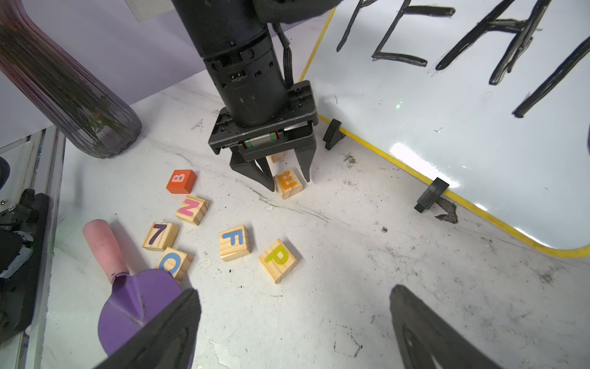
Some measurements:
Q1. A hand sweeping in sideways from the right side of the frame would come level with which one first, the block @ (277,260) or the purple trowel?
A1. the block

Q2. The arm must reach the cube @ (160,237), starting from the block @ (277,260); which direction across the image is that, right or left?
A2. left

